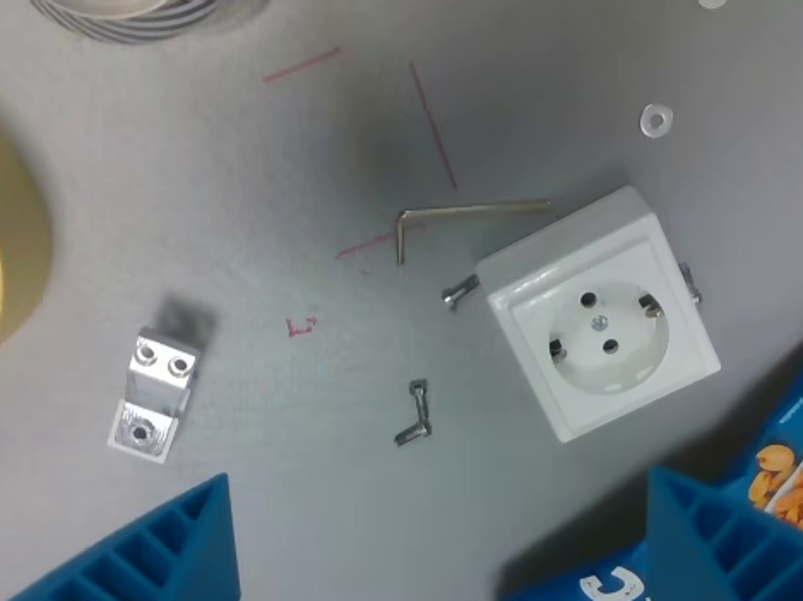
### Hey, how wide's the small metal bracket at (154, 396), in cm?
The small metal bracket at (154, 396): about 2.2 cm.

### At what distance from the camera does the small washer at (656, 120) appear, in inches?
Close to 14.6 in.

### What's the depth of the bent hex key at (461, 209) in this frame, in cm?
About 38.2 cm from the camera.

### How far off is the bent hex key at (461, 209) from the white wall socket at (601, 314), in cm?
6.5 cm

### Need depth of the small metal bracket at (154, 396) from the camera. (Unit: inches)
Maybe 15.0 in.

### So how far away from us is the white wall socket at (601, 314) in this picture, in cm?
Depth: 36.6 cm.

